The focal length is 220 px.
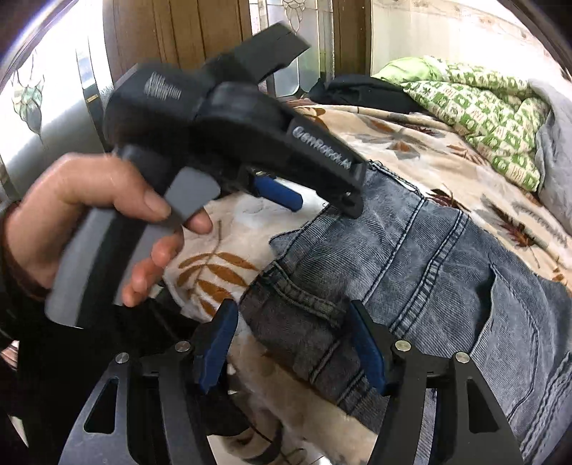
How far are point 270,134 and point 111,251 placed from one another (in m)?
0.096

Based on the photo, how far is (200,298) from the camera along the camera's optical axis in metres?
0.171

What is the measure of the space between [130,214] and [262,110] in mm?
77

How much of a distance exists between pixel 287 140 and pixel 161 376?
0.106 meters

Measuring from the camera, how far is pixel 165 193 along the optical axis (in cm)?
9.7

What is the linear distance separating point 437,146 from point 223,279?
0.425 meters

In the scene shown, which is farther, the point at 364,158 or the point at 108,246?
the point at 364,158

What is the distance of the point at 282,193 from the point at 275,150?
123 millimetres

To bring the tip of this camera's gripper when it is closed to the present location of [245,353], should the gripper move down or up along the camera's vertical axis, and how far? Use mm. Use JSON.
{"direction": "down", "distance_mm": 40}

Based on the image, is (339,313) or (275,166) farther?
(339,313)

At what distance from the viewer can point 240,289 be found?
0.174m

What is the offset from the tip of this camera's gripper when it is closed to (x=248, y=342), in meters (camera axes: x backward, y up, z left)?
(-0.016, -0.033, 0.031)

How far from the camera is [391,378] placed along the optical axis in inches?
2.50

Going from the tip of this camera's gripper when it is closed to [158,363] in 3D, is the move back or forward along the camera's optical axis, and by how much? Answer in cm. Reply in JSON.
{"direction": "back", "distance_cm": 6.4}

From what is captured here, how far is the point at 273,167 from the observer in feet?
0.344

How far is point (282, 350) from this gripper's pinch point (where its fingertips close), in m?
0.035

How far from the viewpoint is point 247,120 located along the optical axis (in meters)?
0.077

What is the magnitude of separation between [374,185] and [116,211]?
20.2cm

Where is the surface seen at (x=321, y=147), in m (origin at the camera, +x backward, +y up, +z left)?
(-0.098, 0.047, -0.015)

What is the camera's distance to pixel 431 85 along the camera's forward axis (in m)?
0.383

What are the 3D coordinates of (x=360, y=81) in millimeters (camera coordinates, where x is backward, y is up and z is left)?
(-490, 482, -204)

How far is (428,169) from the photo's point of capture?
28.4 cm

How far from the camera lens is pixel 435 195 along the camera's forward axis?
9.61 inches

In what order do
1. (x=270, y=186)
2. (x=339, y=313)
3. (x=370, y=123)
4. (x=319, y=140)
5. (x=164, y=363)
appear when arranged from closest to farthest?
(x=164, y=363) → (x=319, y=140) → (x=339, y=313) → (x=270, y=186) → (x=370, y=123)

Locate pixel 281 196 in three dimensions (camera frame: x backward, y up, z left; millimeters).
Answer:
(-215, 48, 9)

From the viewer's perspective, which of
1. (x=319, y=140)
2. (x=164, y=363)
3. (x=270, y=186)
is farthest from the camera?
(x=270, y=186)
